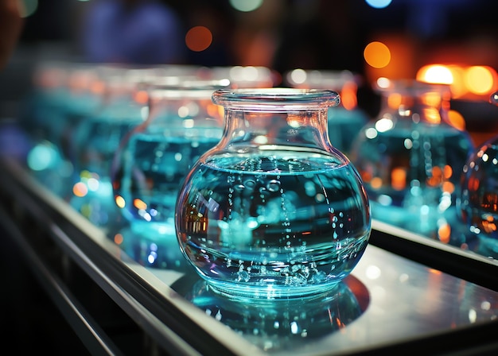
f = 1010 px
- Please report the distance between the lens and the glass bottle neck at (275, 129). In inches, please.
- The depth is 26.8 inches.
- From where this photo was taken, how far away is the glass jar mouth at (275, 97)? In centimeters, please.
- Its depth is about 60.6 centimeters.
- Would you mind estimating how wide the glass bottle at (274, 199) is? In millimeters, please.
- Around 126 millimeters, I'd say.
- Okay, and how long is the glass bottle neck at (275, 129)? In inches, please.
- close to 2.6 inches
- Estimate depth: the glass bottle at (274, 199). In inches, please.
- Somewhere near 23.3 inches.
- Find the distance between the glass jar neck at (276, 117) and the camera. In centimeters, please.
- 64.5 centimeters from the camera.
